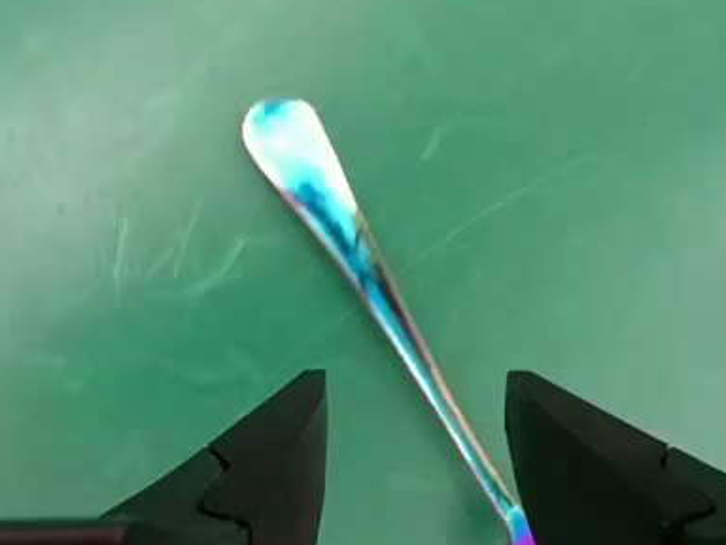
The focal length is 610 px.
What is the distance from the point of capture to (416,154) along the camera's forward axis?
0.588 ft

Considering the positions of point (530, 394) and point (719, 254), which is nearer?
point (530, 394)

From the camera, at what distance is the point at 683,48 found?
0.684 ft

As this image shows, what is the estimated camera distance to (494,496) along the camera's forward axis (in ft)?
0.60

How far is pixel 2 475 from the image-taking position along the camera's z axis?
0.15 metres

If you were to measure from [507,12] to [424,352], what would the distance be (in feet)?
0.35

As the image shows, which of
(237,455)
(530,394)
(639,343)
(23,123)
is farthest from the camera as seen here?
(639,343)

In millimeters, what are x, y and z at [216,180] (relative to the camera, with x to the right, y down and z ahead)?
(-39, -24, 162)

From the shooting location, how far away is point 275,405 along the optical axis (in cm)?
8.9

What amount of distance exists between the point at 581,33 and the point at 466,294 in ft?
0.30

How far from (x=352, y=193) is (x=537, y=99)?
6.8 cm

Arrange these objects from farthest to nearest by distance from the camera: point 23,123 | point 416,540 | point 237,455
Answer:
point 416,540 → point 23,123 → point 237,455

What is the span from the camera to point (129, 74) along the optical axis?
15.6cm

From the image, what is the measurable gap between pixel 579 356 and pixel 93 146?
0.15 m

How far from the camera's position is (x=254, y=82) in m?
0.17

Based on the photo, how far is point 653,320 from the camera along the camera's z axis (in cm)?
20.4

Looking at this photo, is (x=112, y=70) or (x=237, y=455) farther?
(x=112, y=70)

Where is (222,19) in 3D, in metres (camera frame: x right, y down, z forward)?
(-0.037, -0.067, 0.164)

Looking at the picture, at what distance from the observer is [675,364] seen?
20.6 cm

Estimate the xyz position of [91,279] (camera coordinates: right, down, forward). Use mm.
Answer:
(-68, 2, 153)

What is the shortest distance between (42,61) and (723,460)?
0.801 ft
